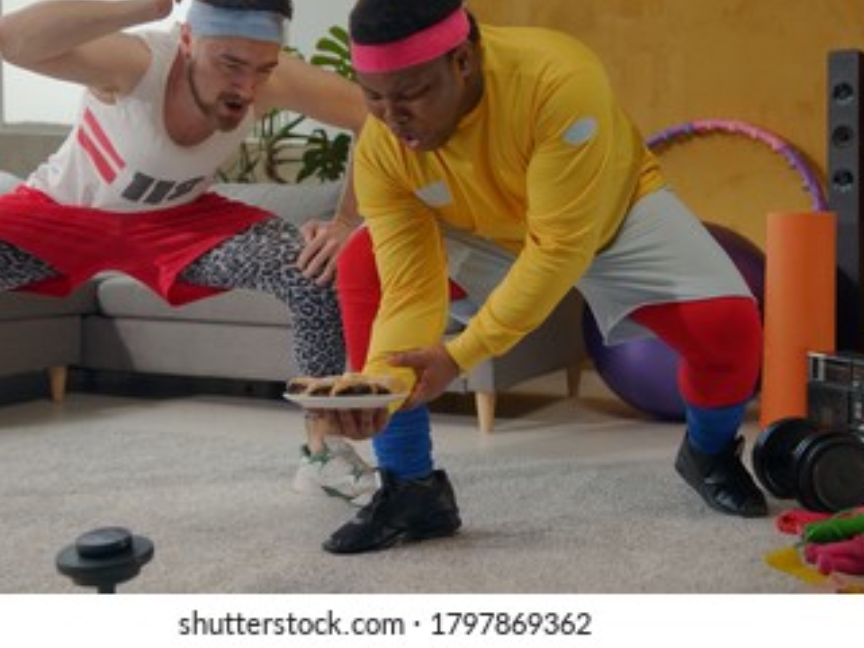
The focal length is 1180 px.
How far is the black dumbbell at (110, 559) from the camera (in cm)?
97.6
